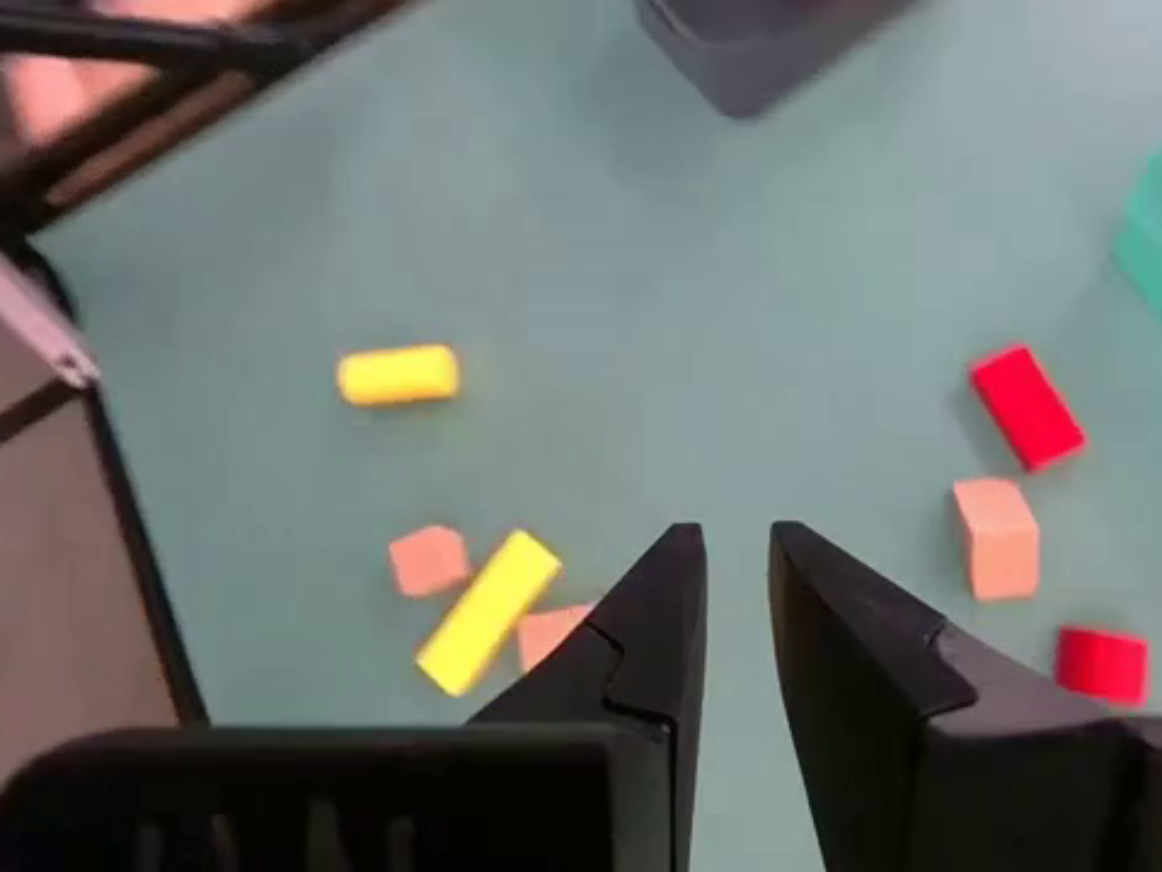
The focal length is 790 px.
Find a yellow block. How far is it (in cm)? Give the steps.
Location: (514, 580)
Edge pixels: (436, 681), (540, 544)
Apparent size = √((540 - 436)² + (681 - 544)²) = 172 px
Actual size ≈ 9.0 cm
Distance = focal length · actual size / apparent size = 790 · 9.0 / 172 = 41.3 cm
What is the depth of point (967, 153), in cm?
44.5
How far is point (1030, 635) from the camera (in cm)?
38.3
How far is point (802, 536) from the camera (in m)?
0.10
